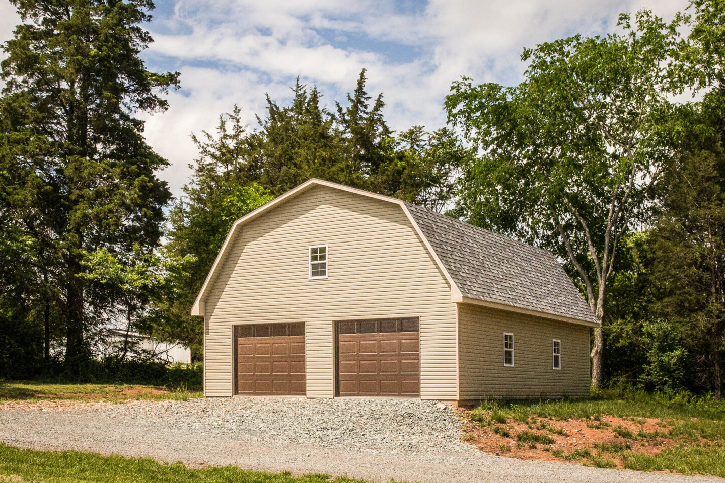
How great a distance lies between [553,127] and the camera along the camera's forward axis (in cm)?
3236

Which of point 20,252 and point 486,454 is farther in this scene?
point 20,252

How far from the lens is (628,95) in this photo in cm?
3209

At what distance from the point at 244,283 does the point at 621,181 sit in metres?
17.1

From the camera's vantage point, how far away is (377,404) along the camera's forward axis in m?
18.8

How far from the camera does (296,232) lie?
2224 centimetres

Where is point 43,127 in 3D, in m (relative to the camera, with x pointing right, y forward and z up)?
(-14.36, 33.33, 5.13)

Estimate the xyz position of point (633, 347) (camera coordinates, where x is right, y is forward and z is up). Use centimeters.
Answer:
(1272, 3477, -500)

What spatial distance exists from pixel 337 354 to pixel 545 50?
64.5 ft

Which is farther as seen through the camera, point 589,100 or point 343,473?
point 589,100

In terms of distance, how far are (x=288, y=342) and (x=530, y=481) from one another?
468 inches

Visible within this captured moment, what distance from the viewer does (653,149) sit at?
32.2m

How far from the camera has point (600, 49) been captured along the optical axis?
31891 mm

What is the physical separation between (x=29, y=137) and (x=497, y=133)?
2123 cm

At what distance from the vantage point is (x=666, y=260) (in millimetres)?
30456

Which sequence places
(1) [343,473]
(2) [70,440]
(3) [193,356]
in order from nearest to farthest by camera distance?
(1) [343,473]
(2) [70,440]
(3) [193,356]

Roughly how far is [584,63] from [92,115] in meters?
22.1

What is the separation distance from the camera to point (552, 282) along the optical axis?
85.8 feet

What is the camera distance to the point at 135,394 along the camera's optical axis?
26203 millimetres

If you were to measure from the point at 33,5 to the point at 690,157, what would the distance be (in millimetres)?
29525

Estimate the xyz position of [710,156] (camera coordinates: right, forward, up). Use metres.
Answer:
(14.07, 29.82, 3.43)

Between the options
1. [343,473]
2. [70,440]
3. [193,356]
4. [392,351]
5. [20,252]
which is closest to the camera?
[343,473]

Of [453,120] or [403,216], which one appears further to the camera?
[453,120]
